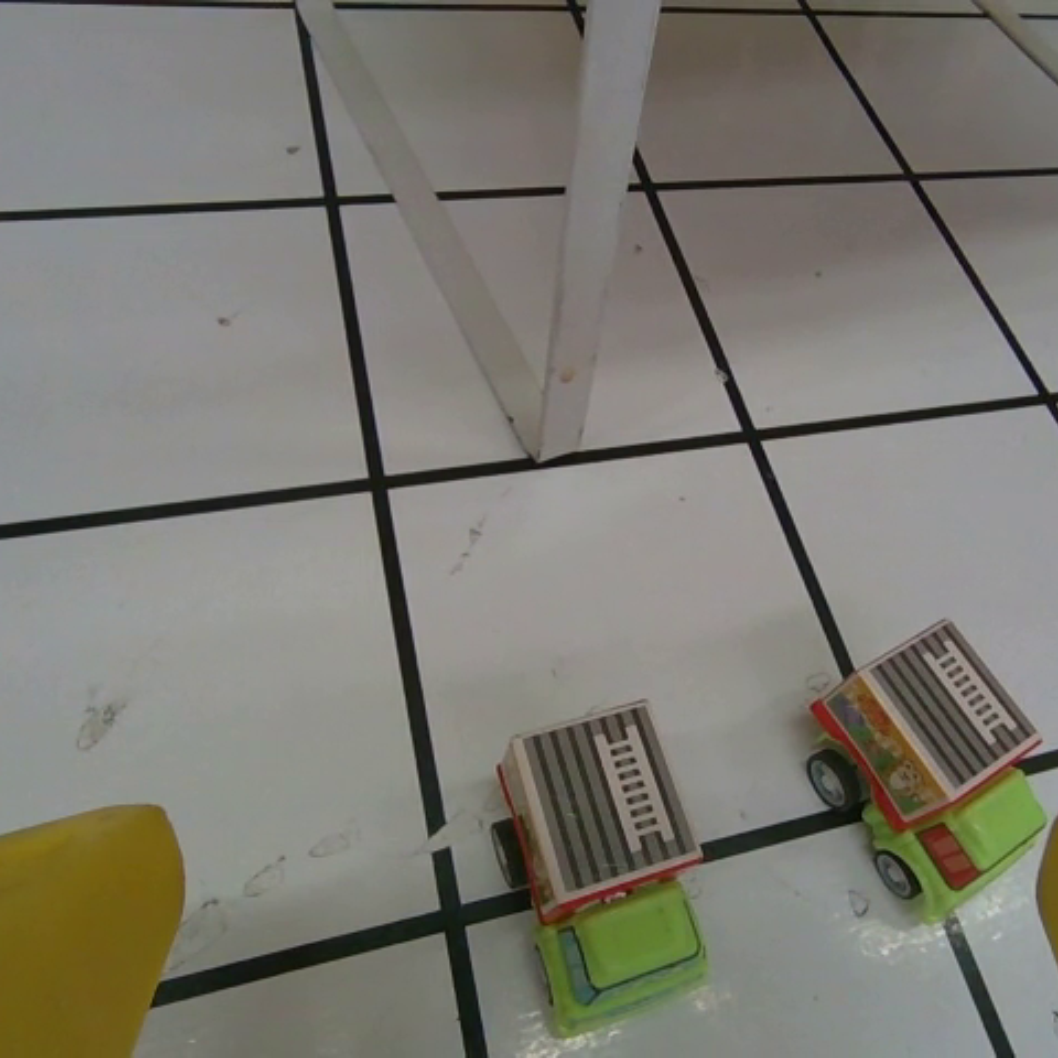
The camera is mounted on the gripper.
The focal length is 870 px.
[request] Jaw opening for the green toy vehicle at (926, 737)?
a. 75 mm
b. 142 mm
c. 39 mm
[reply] c.
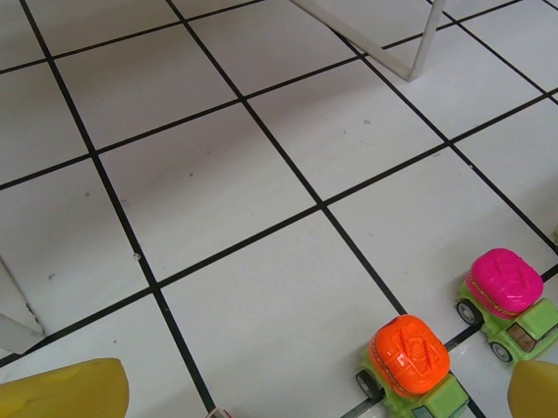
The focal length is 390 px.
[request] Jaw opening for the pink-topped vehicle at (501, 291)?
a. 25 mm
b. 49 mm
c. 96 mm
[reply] b.
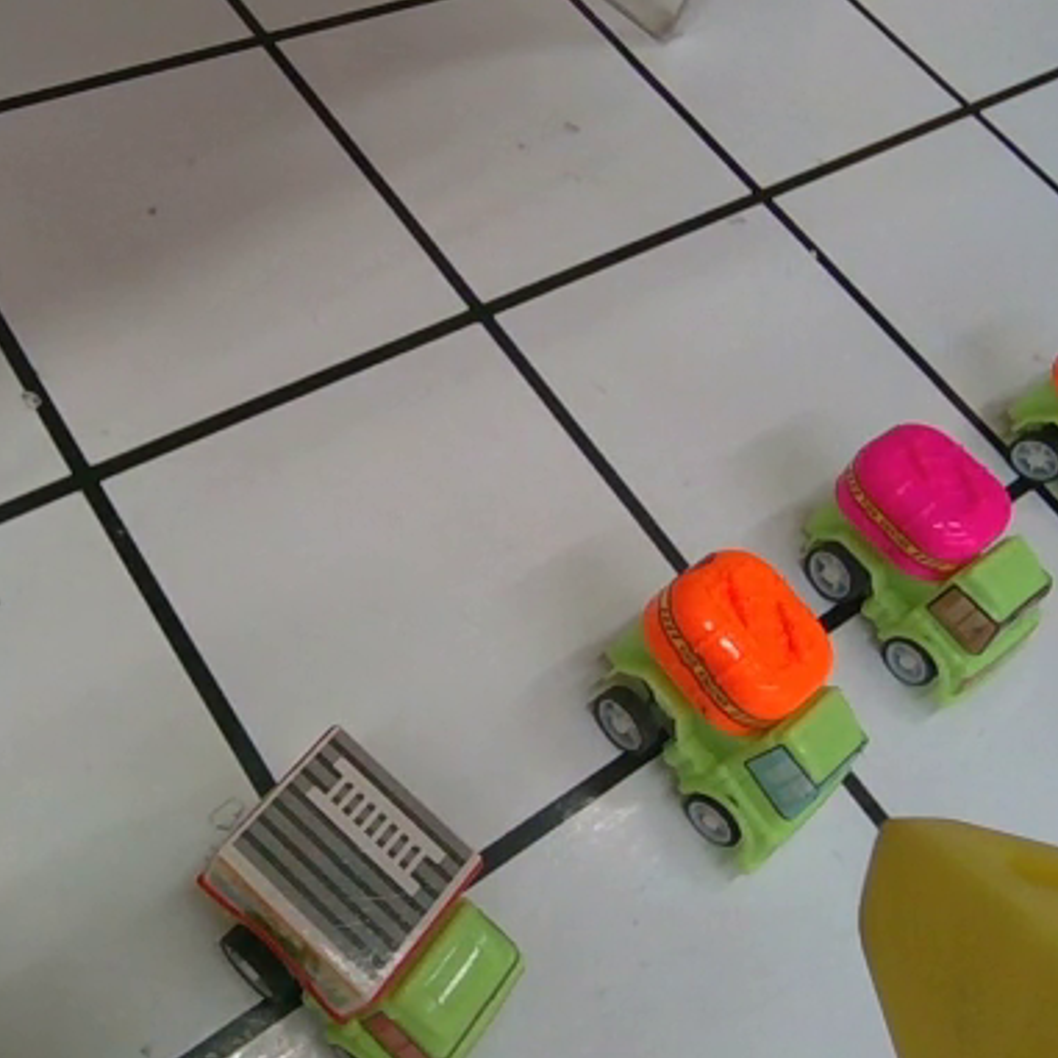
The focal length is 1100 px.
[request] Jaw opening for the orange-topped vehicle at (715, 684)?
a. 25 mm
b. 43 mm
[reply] b.
